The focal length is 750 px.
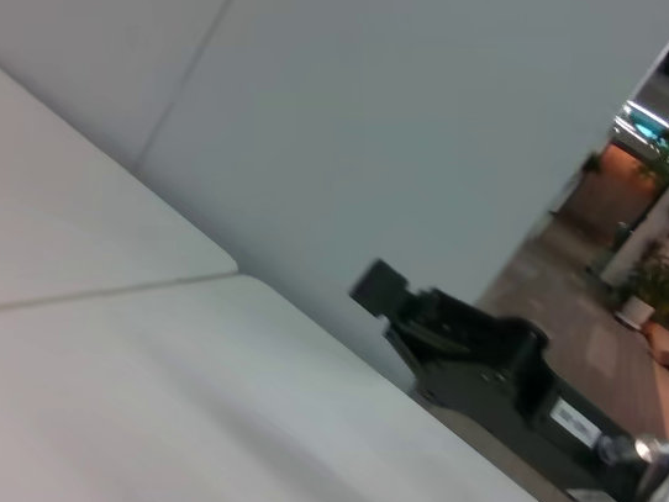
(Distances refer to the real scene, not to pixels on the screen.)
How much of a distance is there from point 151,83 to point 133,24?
64 millimetres

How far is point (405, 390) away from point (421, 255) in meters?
0.13

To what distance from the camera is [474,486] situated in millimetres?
603

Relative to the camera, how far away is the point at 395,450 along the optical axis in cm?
57.8

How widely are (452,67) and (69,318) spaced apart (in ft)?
1.29

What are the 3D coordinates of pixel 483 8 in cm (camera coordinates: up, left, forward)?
(21.3, -13.0, 66.1)

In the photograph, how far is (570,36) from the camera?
0.64 meters

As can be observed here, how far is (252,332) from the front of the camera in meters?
0.62

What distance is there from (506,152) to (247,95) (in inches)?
10.30

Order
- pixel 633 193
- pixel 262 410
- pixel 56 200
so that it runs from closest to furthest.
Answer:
1. pixel 262 410
2. pixel 56 200
3. pixel 633 193

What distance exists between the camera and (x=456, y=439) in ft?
2.17

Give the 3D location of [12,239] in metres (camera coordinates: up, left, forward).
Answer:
(0.008, 0.226, 0.532)

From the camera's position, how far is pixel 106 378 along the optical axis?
45.2cm

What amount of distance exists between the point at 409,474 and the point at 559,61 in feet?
1.20

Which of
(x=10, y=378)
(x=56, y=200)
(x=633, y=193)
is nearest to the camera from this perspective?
(x=10, y=378)

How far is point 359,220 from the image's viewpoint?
2.357 feet

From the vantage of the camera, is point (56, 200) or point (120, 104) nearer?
point (56, 200)

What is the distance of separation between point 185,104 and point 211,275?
0.672 feet

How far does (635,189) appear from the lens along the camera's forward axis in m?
5.44

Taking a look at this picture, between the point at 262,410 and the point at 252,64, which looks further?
the point at 252,64

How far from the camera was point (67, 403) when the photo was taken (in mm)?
411

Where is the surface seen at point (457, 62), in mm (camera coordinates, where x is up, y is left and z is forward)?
(169, -110, 673)

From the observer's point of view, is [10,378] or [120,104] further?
[120,104]
